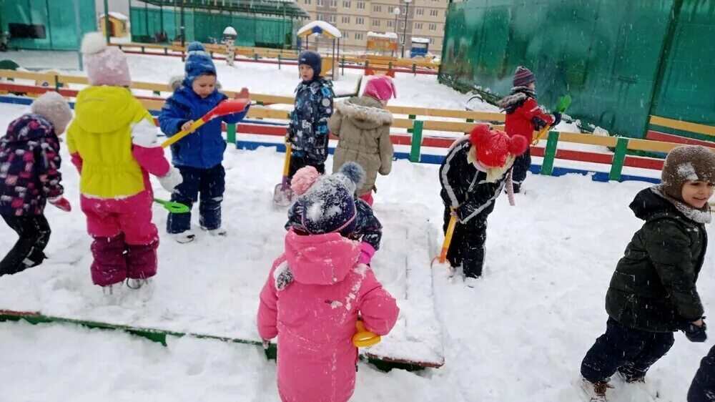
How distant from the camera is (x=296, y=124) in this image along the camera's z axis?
195 inches

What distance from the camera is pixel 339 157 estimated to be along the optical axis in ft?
14.3

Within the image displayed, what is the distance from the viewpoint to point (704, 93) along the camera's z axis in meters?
8.68

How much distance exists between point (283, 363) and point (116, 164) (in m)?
1.67

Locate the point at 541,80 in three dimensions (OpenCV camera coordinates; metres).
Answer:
(4.65, -3.04, 12.06)

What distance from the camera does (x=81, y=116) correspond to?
2785 millimetres

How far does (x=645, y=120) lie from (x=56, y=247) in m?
9.29

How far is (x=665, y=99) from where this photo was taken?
30.0 feet

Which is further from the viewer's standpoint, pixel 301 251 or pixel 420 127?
pixel 420 127

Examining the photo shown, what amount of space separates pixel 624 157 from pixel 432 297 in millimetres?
5209

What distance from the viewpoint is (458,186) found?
396 centimetres

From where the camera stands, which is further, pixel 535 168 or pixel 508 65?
pixel 508 65

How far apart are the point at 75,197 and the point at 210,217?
2.12 meters

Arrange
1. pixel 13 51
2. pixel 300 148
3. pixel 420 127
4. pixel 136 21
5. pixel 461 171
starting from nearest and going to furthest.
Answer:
pixel 461 171
pixel 300 148
pixel 420 127
pixel 13 51
pixel 136 21

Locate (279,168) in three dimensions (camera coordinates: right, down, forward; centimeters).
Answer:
(-116, -48, 705)

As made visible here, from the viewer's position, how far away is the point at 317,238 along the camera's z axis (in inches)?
71.1

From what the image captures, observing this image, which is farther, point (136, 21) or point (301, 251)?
point (136, 21)

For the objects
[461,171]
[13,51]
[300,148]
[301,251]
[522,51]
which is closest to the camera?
[301,251]

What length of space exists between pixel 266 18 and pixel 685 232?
3418 cm

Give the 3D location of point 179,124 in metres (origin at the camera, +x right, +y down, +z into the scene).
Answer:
(-1.40, -0.60, 3.75)

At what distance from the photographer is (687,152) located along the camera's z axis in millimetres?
2318

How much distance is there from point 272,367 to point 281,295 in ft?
3.24

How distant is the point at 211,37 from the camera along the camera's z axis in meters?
31.3
